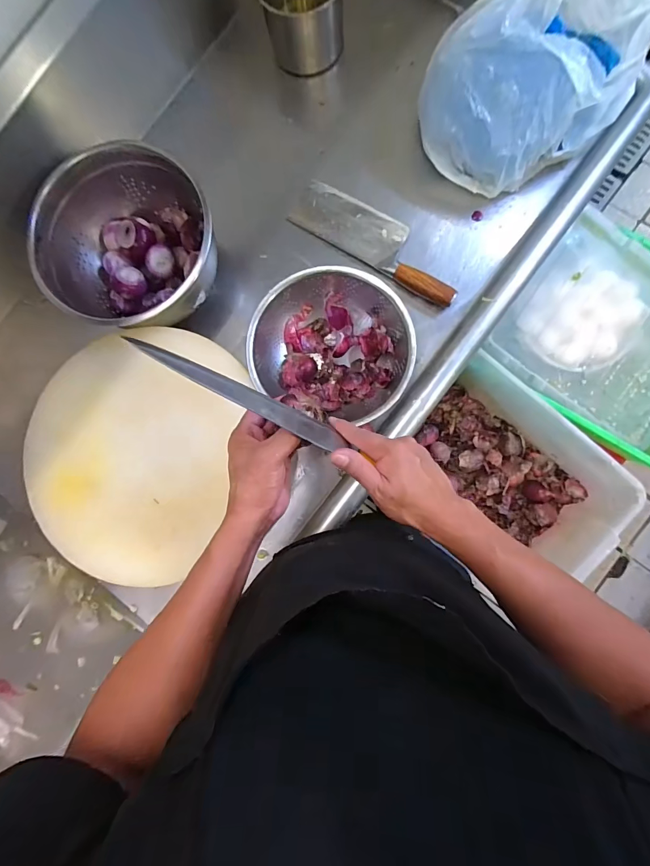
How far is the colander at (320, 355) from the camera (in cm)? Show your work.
Opposite edges: (245, 346), (416, 346)
Physical span ≈ 25.5 cm
Span in the image = 416 - 245 = 171 px
Focal length ≈ 380 px
Distance = focal length × physical span / span in the image = 380 × 25.5 / 171 = 56.7 cm
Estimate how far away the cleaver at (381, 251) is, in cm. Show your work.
Opposite edges: (298, 199), (456, 292)
Physical span ≈ 29.4 cm
Span in the image = √((456 - 298)² + (292 - 199)²) = 183 px
Distance = focal length × physical span / span in the image = 380 × 29.4 / 183 = 61.0 cm
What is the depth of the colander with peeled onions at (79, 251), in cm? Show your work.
Opposite edges: (27, 237), (215, 237)
Physical span ≈ 27.5 cm
Span in the image = 215 - 27 = 188 px
Distance = focal length × physical span / span in the image = 380 × 27.5 / 188 = 55.6 cm
